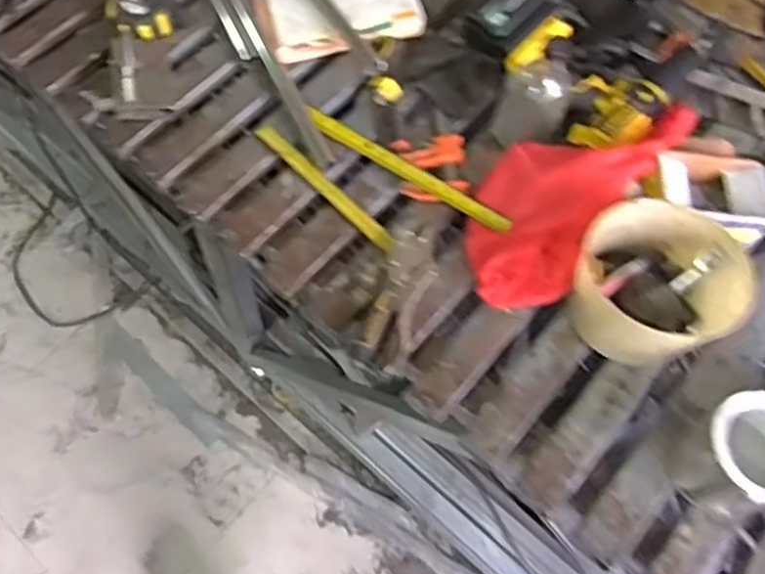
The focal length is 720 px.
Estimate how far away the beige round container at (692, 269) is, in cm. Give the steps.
Opposite edges: (569, 293), (759, 293)
Real span ≈ 21.1 cm
Apparent span = 759 - 569 = 190 px
Distance = focal length · real span / apparent span = 720 · 21.1 / 190 = 80.0 cm
